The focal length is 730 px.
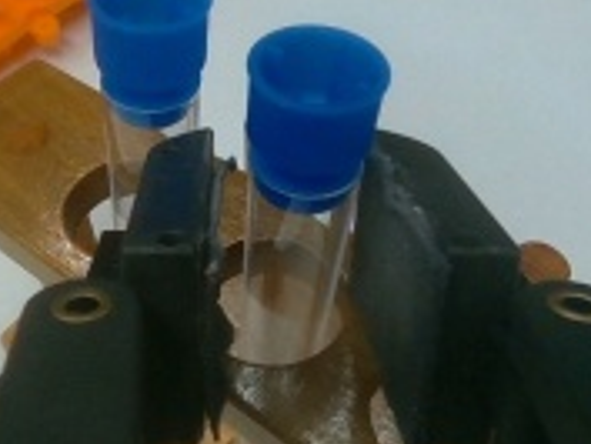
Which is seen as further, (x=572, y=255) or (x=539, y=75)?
(x=539, y=75)

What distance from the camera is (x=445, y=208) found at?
80 mm

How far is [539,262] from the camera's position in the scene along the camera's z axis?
0.357 ft

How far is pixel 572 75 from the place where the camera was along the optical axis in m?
0.27

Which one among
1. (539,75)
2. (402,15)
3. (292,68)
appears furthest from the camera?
(402,15)

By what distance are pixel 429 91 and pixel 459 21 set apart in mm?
44

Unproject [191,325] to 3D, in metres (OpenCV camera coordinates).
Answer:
(-0.011, 0.010, 0.075)

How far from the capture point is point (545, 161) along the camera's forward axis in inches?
9.61

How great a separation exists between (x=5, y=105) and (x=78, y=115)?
16 millimetres

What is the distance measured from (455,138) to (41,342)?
20.5cm

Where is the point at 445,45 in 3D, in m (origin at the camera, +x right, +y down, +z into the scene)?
(0.057, -0.068, 0.282)

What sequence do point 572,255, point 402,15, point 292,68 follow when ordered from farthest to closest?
point 402,15 → point 572,255 → point 292,68

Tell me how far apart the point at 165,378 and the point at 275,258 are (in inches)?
0.70

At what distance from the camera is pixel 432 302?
0.07m

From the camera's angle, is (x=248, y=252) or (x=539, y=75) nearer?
(x=248, y=252)

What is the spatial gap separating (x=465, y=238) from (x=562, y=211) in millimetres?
169

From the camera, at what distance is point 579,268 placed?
21.8 centimetres

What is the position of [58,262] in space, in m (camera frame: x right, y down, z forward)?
(-0.036, 0.006, 0.109)

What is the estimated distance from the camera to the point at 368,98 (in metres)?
0.07

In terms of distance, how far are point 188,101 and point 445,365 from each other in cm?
4.2

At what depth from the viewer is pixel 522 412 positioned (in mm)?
73

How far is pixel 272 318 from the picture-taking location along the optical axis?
0.09 m

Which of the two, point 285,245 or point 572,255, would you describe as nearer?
point 285,245
